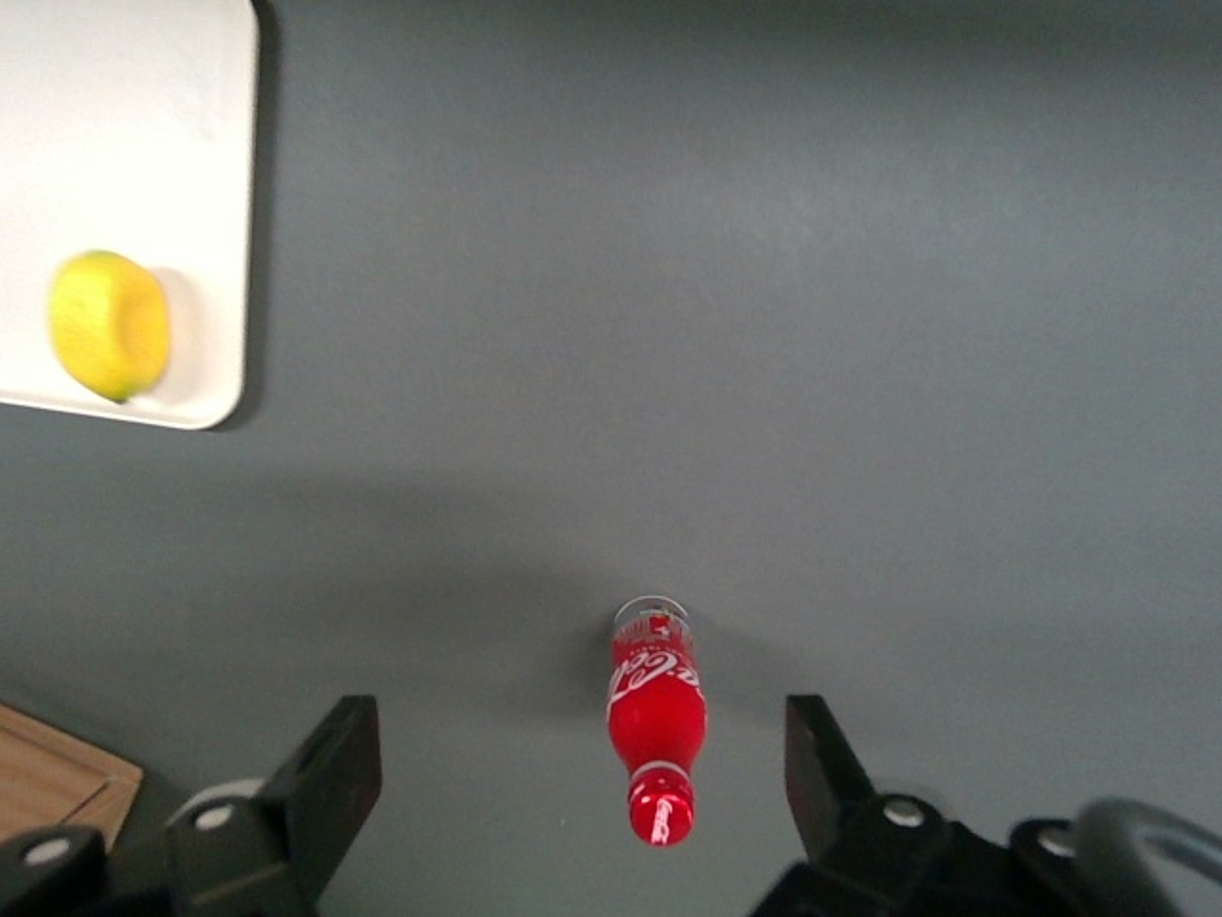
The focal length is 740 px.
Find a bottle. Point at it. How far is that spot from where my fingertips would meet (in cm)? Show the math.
Where the fingertips would meet: at (573, 712), depth: about 15.5 cm
Bottle: at (655, 702), depth: about 35.2 cm
Forward = object depth - fingertip depth = 35.2 - 15.5 = 19.7 cm
Right of the fingertips: about 2.7 cm
Down from the fingertips: about 6.3 cm
Straight-line distance = sqrt(forward^2 + right^2 + down^2) = sqrt(19.7^2 + 2.7^2 + 6.3^2) = 20.9 cm
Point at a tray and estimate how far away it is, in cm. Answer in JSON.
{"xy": [128, 94], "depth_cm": 41.4}
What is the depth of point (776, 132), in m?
0.422
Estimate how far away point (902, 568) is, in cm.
47.1
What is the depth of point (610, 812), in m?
0.503
